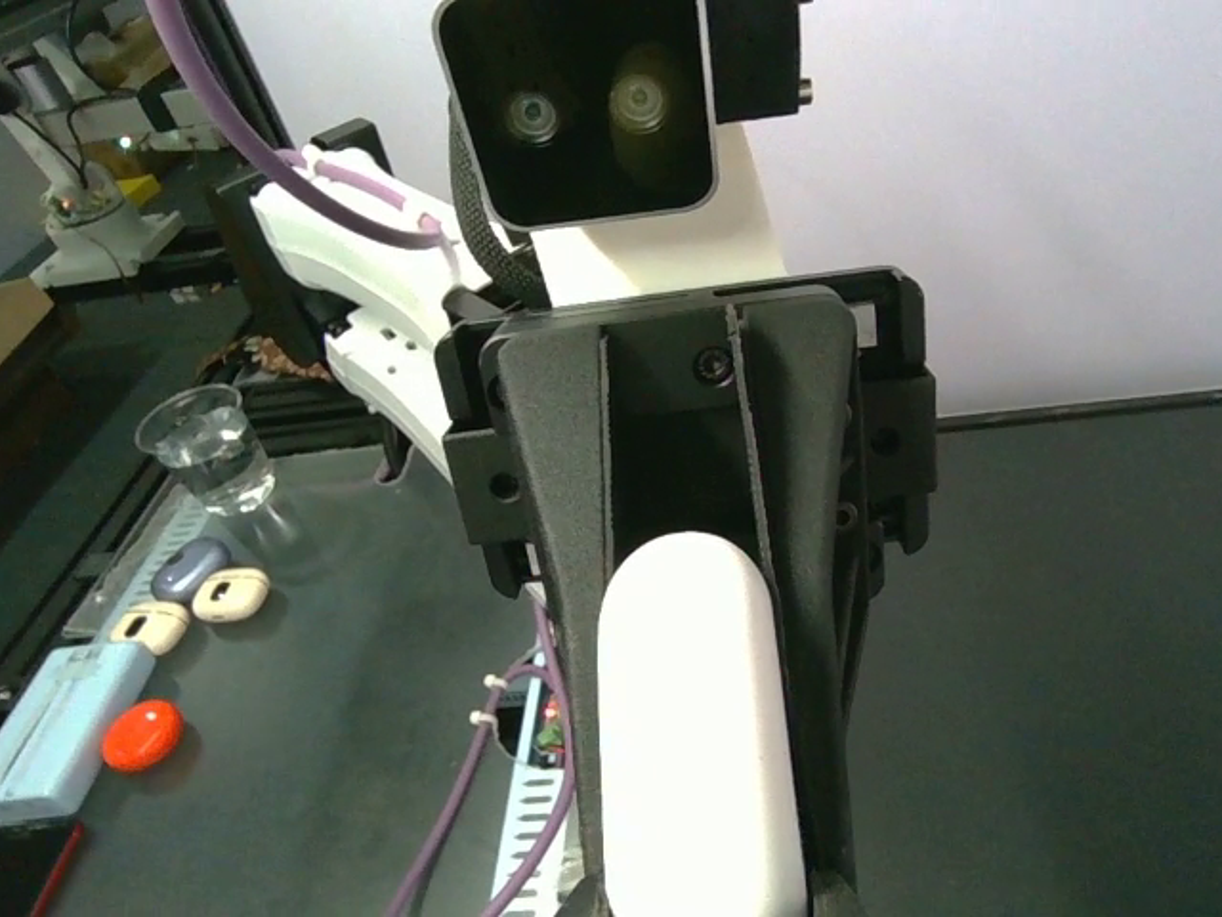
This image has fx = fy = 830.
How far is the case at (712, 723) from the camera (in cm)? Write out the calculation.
Actual size ≈ 2.4 cm
Endpoints: (600, 727), (785, 722)
Apparent size = sqrt((785 - 600)^2 + (727 - 722)^2) = 185 px
Depth = focal length * actual size / apparent size = 830 * 2.4 / 185 = 10.8 cm
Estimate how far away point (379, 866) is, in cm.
48.7
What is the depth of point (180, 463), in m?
0.71
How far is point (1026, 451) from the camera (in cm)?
66.6
